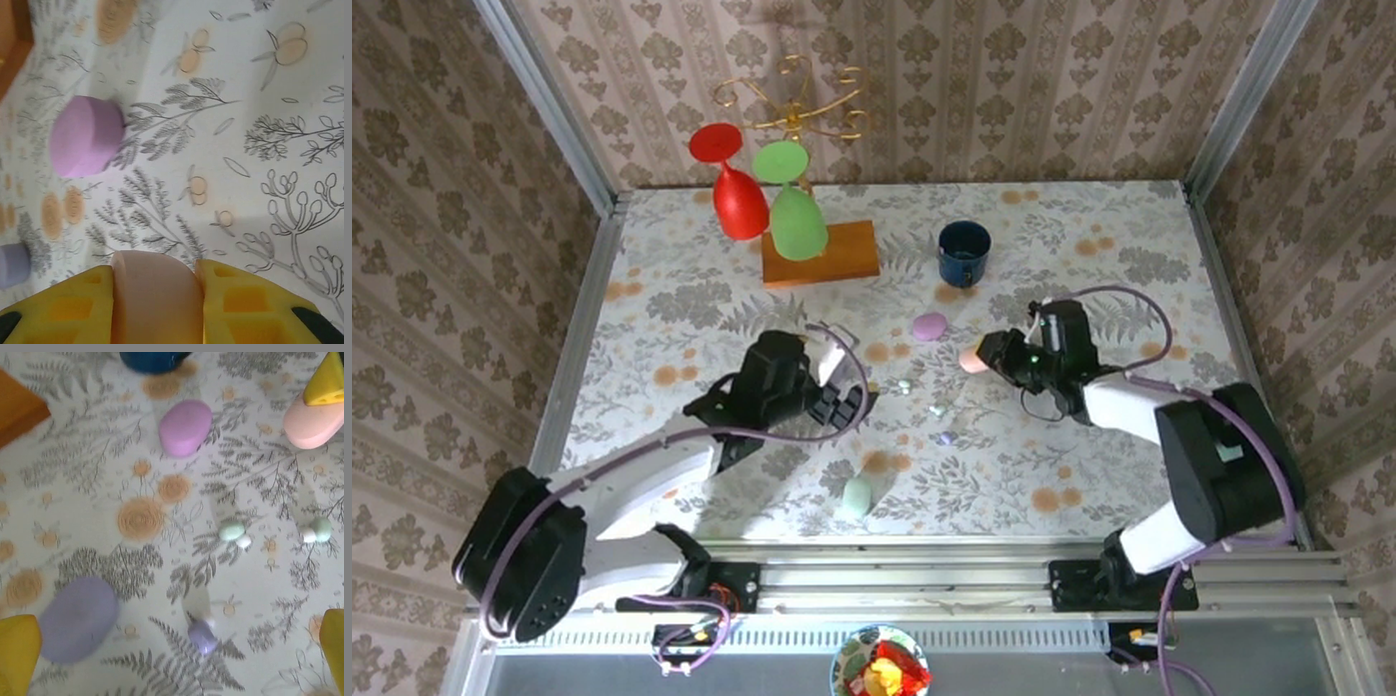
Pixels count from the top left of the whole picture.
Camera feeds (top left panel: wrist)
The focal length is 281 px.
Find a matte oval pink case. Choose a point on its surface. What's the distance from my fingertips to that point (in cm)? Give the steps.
Where the fingertips would meet: at (154, 278), depth ≈ 9.3 cm
Matte oval pink case: at (152, 294), depth ≈ 6.9 cm
Forward = object depth - fingertip depth = 6.9 - 9.3 = -2.4 cm
Right of the fingertips ≈ -0.1 cm
Down from the fingertips ≈ -0.6 cm
Straight-line distance = √(forward² + right² + down²) = √((-2.4)² + (-0.1)² + (-0.6)²) = 2.5 cm
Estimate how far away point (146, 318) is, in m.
0.063
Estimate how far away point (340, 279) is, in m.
0.092
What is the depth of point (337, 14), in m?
0.091
